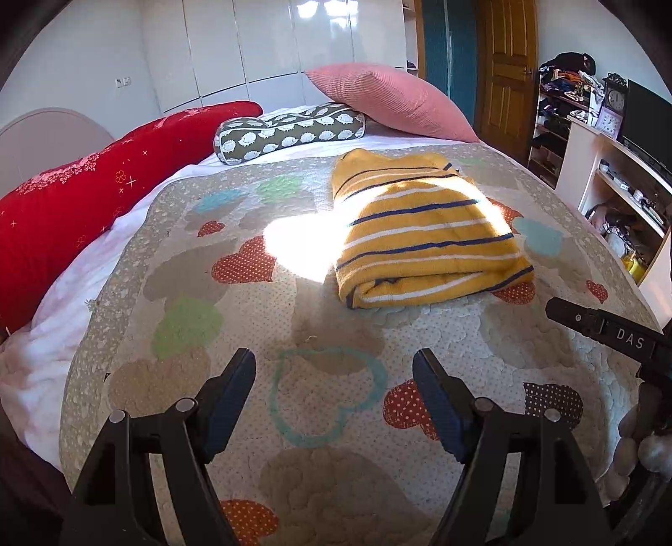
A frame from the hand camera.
Need depth of the surface at (382, 146) from the camera.
[A] 0.56 m
[B] 1.21 m
[A] 0.56 m

Need depth of the surface at (532, 372) from the camera.
[A] 0.17 m
[B] 0.11 m
[C] 0.08 m
[D] 0.25 m
[A] 0.17 m

Need depth of the surface at (493, 316) from the camera.
[A] 1.91 m
[B] 0.21 m
[C] 0.92 m
[D] 0.44 m
[B] 0.21 m

Need depth of the surface at (363, 329) from the camera.
[A] 0.22 m
[B] 0.47 m
[A] 0.22 m

Need depth of the surface at (190, 117) from the camera.
[A] 0.20 m
[B] 0.36 m
[C] 0.65 m
[C] 0.65 m

Need depth of the surface at (460, 414) from the camera.
[A] 0.03 m
[B] 0.14 m
[C] 0.07 m
[C] 0.07 m

What's the depth of the surface at (371, 377) in this frame?
[A] 0.19 m
[B] 0.39 m
[A] 0.19 m

What's the length of the vector from the surface at (371, 377) to the surface at (532, 372)?
[A] 1.28 m
[B] 0.62 m
[C] 0.30 m
[D] 0.15 m
[D] 0.15 m

